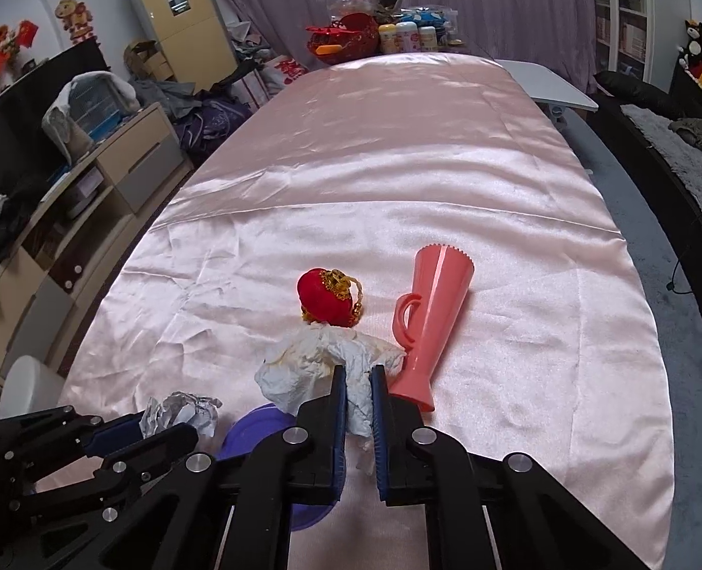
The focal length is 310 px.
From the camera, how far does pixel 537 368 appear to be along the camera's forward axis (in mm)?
148

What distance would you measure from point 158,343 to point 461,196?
284 millimetres

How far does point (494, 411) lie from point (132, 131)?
1688mm

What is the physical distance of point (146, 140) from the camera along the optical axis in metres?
1.195

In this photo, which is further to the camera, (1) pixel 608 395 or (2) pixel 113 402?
(2) pixel 113 402

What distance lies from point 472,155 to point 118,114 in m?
1.722

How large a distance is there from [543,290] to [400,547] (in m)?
0.172

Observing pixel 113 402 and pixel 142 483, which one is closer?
pixel 142 483

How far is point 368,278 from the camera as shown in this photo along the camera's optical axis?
21.5cm

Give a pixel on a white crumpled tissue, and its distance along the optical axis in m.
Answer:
(320, 366), 0.130 m

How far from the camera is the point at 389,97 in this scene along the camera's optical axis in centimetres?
44.0

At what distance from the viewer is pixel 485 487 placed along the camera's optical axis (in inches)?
2.41

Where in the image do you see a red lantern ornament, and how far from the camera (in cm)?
[328,296], 18.1 cm

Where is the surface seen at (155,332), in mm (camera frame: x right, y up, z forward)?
(-172, -40, 234)

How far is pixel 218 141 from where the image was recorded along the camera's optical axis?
4.887 feet

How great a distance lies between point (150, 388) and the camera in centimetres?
19.9

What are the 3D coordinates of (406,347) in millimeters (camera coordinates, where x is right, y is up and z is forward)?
(27, -30, 149)

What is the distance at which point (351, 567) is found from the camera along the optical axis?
0.106 meters

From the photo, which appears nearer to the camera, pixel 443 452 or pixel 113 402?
pixel 443 452
